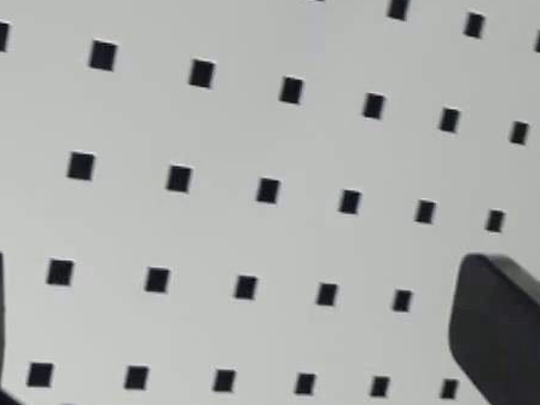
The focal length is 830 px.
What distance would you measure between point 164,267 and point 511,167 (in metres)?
0.16

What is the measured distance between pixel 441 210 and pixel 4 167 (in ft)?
0.60

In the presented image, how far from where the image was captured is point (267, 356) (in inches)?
13.06

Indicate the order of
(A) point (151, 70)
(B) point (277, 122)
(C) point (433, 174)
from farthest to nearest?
(C) point (433, 174) → (B) point (277, 122) → (A) point (151, 70)

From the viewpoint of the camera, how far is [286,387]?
1.114 feet

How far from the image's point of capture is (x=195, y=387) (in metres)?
0.32

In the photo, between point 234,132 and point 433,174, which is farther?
point 433,174

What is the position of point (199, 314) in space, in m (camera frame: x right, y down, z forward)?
(-0.026, 0.042, 0.312)

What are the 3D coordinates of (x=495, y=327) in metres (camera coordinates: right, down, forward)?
(0.038, 0.022, 0.159)

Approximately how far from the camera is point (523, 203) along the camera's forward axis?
38.3 centimetres

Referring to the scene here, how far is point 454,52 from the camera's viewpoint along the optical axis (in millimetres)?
346

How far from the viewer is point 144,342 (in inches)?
11.91

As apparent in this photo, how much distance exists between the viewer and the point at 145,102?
28.3 cm

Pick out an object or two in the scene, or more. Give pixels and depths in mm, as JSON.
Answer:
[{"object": "perforated door", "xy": [230, 132], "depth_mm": 302}]

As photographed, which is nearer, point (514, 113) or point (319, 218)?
point (319, 218)

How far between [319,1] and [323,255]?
0.10m

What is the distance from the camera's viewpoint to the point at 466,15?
34.5cm

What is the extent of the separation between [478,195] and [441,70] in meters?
0.06
